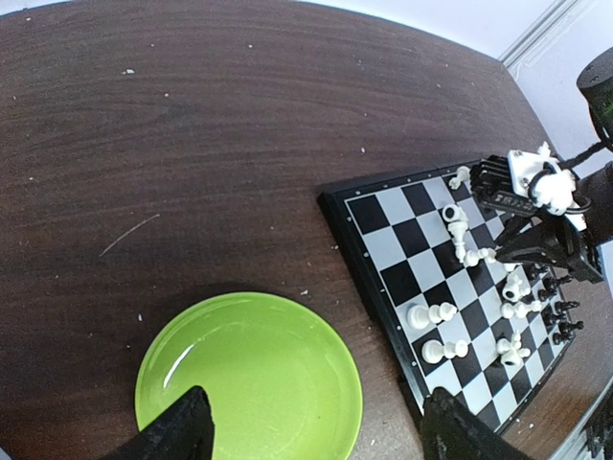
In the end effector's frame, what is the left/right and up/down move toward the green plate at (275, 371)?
You'd move 30 mm to the left and 82 mm down.
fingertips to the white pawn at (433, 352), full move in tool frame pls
Using the gripper's own axes, the move from the fingertips to the white pawn at (433, 352) is 91 mm to the right, 90 mm down and 113 mm forward.
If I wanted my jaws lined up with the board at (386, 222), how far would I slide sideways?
From here, 58 mm to the right.
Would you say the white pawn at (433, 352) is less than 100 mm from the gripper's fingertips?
No.
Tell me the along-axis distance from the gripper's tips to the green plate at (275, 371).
It's 90 mm.
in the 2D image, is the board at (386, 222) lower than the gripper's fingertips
No.
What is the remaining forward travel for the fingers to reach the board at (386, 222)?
191 mm from the fingertips.
